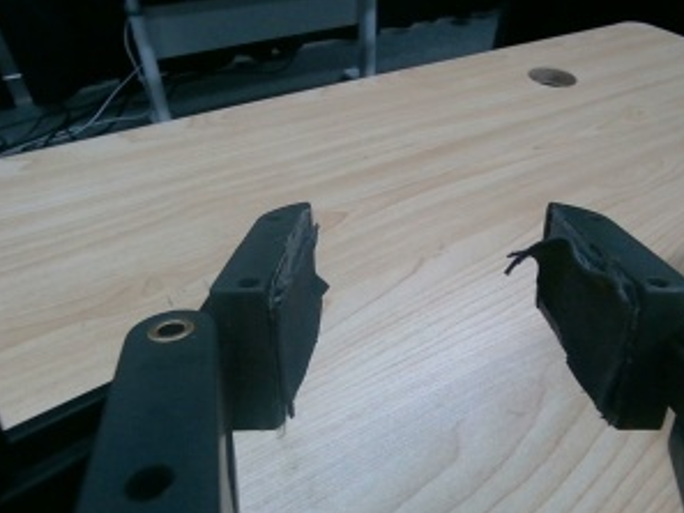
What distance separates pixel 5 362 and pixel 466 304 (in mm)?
232

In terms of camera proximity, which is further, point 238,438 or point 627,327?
point 238,438

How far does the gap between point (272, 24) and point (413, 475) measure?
5.545 feet

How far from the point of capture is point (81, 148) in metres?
0.403

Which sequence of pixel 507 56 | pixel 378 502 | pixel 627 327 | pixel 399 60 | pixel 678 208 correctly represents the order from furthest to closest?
pixel 399 60
pixel 507 56
pixel 678 208
pixel 378 502
pixel 627 327

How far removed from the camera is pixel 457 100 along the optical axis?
1.500 feet

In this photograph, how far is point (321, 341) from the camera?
10.15 inches

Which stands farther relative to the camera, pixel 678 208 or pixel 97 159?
pixel 97 159

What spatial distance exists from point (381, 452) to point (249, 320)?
0.156 metres

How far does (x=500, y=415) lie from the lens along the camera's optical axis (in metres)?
0.223

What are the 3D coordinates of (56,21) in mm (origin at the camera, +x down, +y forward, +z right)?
(-800, 1790, -964)

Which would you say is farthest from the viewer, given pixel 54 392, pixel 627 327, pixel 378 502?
pixel 54 392

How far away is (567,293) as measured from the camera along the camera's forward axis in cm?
9.4

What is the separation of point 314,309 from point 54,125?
196.1cm

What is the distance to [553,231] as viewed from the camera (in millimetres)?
103

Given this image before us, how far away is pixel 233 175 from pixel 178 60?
186.6 cm

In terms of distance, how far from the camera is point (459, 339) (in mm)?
256

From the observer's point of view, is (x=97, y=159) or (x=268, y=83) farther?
(x=268, y=83)

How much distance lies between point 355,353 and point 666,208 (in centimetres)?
25.1

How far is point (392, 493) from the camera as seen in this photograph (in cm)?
20.1

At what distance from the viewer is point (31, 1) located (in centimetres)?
172.9

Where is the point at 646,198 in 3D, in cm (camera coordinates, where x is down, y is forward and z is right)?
(-4.2, 34.0, 22.0)

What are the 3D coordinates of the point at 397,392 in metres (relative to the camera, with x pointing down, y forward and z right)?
(0.064, 0.234, 0.027)
